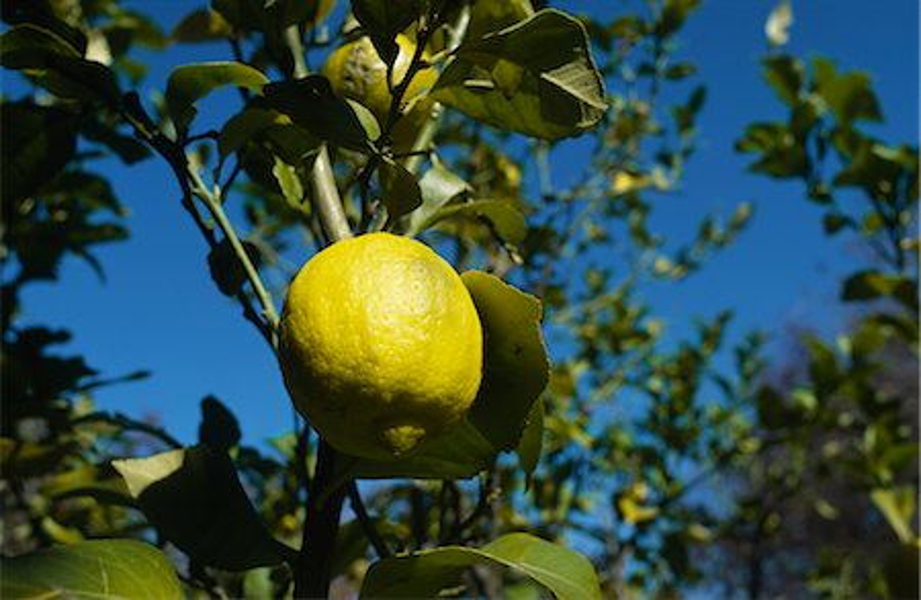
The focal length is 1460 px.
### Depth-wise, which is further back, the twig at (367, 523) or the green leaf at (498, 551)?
The twig

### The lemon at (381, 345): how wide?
66 mm

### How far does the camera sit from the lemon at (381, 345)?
474 mm

